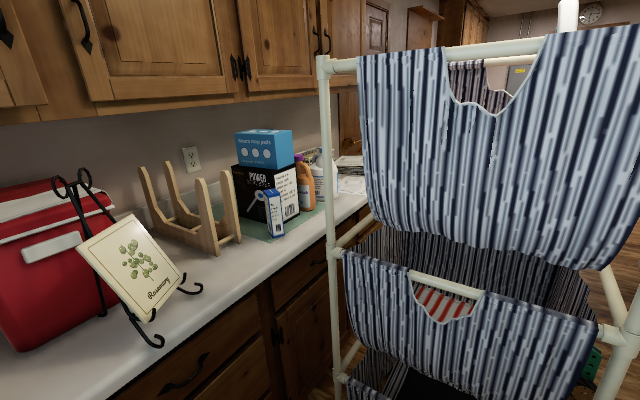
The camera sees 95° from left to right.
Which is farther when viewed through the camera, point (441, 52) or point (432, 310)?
point (432, 310)

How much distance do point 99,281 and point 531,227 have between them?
3.084 ft

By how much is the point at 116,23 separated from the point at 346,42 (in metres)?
1.180

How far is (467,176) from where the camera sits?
0.565 m

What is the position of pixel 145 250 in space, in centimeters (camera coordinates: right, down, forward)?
(-41.7, 12.1, 70.2)

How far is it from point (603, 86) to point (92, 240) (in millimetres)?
921

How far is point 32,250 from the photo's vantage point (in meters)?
0.609

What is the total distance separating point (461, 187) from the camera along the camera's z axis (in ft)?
1.914

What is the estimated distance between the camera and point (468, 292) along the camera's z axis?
2.069 feet

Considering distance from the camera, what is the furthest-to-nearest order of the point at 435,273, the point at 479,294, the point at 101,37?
1. the point at 435,273
2. the point at 101,37
3. the point at 479,294

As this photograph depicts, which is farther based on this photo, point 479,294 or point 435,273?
point 435,273

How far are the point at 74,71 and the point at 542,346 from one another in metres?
1.200

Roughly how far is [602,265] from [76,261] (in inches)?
42.69

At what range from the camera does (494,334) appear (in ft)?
2.066

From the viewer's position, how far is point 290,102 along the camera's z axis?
1818 mm

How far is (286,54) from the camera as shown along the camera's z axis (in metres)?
1.258

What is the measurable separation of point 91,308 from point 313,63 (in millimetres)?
1273

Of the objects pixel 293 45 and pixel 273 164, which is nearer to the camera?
pixel 273 164

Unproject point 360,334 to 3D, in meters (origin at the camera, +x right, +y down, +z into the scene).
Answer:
(0.122, 0.404, 0.883)

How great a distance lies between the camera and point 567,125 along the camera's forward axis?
1.482 feet

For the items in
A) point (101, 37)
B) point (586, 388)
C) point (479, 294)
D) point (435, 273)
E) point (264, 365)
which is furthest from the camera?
point (586, 388)

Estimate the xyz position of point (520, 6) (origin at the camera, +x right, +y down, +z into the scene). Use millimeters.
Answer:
(3188, -3076, 4669)

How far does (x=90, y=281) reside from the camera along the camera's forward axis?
0.716 meters
